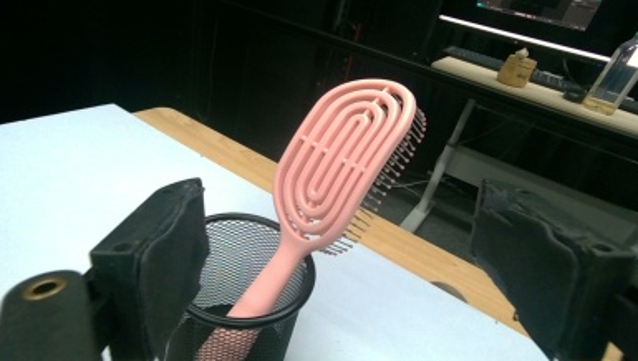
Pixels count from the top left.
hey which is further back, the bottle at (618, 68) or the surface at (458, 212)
The surface at (458, 212).
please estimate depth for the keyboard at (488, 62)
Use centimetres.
128.5 centimetres.
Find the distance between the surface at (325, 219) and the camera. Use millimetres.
211 millimetres.
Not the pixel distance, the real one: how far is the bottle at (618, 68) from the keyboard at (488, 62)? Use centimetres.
38.7 centimetres.
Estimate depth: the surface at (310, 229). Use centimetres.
21.9 centimetres.
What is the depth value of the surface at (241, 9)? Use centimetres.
118.4 centimetres.
